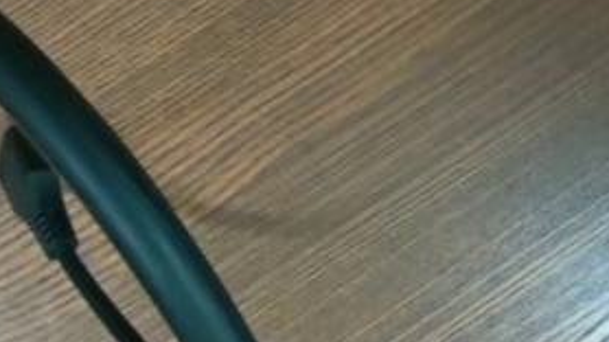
**Question:** I want to know how far the surface at 588,3 is from the camera. Answer in centimeters. Number only.
**Answer:** 26.6

**Question:** If I'm looking through this camera, how far away is the surface at 511,44 (centimeters)? Number only.
**Answer:** 26.0

**Question:** For this image, determine the depth of the surface at 349,233. Answer in centimeters. Number only.
**Answer:** 24.8

**Question:** Camera distance of the surface at 233,229 (centimeters)? Number only.
**Answer:** 24.1

**Question:** is the surface at 362,305 closer than 36 centimeters to the camera
(Y/N)
**Answer:** Y

**Question:** Length of the straight line joining the surface at 511,44 and the surface at 588,3 (centimeters)? Number only.
**Answer:** 3.5

**Question:** does the surface at 596,69 exceed 10 centimeters in distance from the camera
(Y/N)
**Answer:** Y

